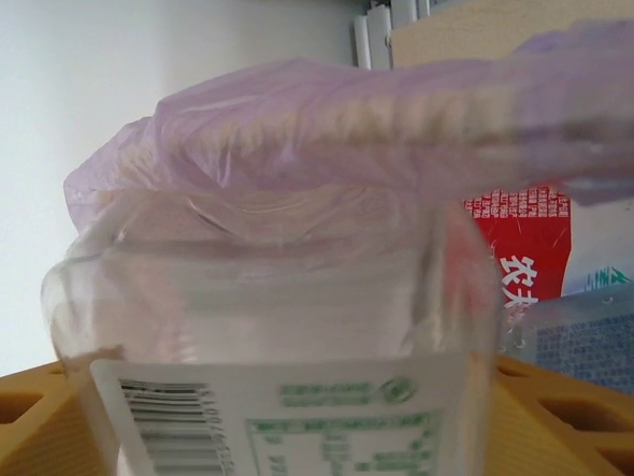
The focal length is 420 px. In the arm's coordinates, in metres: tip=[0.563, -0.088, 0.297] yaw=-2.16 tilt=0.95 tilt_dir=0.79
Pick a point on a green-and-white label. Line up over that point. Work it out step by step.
Green-and-white label: at (377, 416)
Spot straight below the gripper: (290, 368)
Offset right in the picture: about 0.030 m
Offset up in the picture: about 0.013 m, after correcting for the viewing angle (in raw pixels, the point is below the landing spot)
Picture right, in the arm's axes = (cos(yaw), sin(yaw)) = (cos(-2.16), sin(-2.16)) = (-0.556, -0.831)
Picture up, in the arm's axes = (-sin(yaw), cos(yaw)) = (0.831, -0.556)
Move = offset right * picture right + offset up * picture up = 0.030 * (-0.556, -0.831) + 0.013 * (0.831, -0.556) = (-0.006, -0.032) m
Target = tip + move = (0.563, -0.088) + (-0.006, -0.032) = (0.557, -0.120) m
Length of the move = sqrt((-0.006)^2 + (-0.032)^2) = 0.033 m
Already lined up (within 0.02 m)? 0.033 >= 0.02, so no
